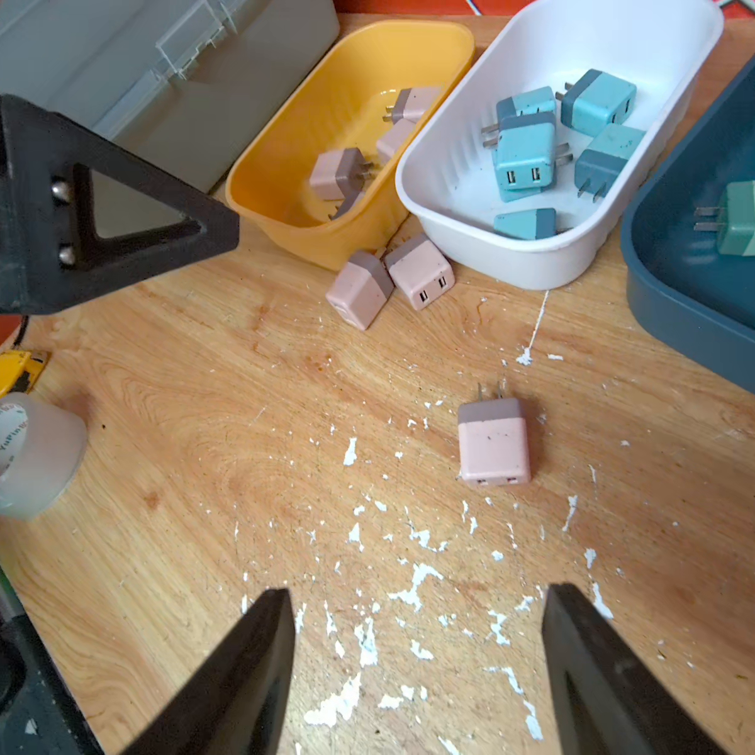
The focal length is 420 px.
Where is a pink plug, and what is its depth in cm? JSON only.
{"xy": [491, 426], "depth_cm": 25.9}
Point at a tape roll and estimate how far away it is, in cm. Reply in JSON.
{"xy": [13, 465], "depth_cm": 34.2}
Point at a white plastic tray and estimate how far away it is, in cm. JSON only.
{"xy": [647, 40], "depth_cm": 35.9}
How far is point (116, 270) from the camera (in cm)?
16.8
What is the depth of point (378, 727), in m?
0.233
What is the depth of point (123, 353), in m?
0.429
